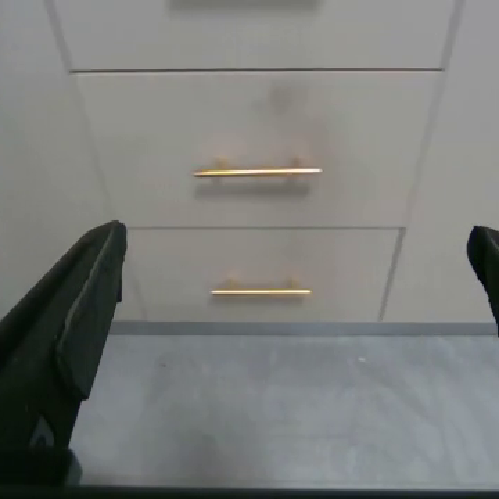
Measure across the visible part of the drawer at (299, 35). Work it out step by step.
Physical size ≈ 38.9 cm
Endpoints: (63, 35), (445, 35)
Apparent size = 445 − 63 = 382 px
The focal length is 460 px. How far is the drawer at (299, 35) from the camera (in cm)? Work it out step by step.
Depth = focal length × physical size ÷ apparent size = 460 × 38.9 ÷ 382 = 46.8 cm
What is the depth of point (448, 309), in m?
0.765
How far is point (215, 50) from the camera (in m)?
0.471
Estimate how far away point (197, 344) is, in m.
0.845
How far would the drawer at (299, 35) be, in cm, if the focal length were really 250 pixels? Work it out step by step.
Depth = focal length × physical size ÷ apparent size = 250 × 38.9 ÷ 382 = 25.5 cm
